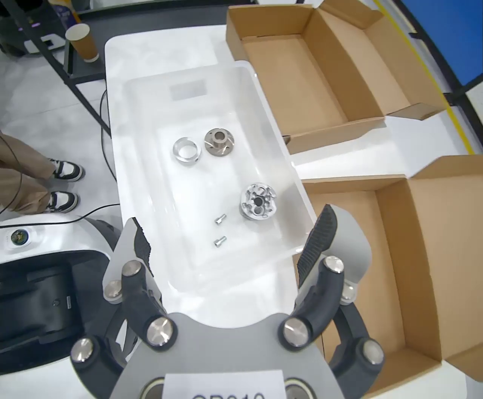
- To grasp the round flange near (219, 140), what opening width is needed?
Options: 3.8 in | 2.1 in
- 2.1 in
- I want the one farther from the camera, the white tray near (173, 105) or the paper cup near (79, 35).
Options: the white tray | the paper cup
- the paper cup
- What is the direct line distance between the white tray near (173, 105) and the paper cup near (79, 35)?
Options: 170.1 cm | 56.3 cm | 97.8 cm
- 56.3 cm
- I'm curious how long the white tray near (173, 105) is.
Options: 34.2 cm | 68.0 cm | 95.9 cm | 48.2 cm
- 34.2 cm
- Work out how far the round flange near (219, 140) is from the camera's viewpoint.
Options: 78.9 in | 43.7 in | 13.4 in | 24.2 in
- 13.4 in
